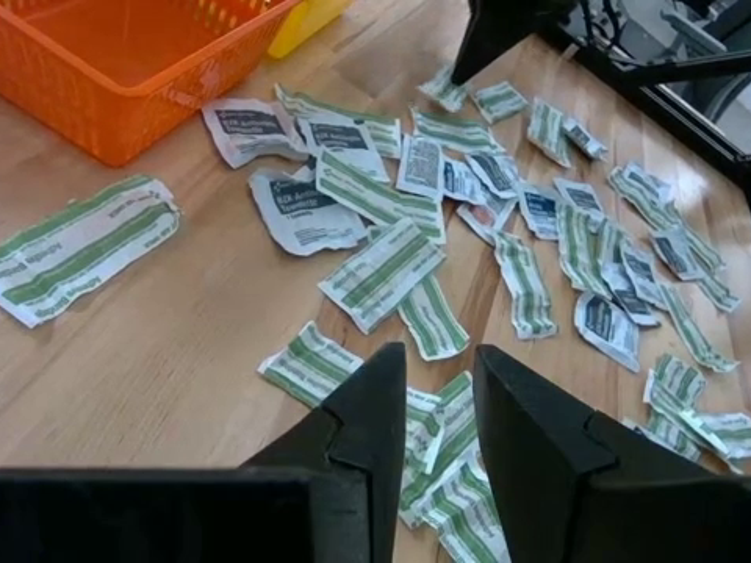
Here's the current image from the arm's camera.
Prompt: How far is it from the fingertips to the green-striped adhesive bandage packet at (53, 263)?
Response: ~17.0cm

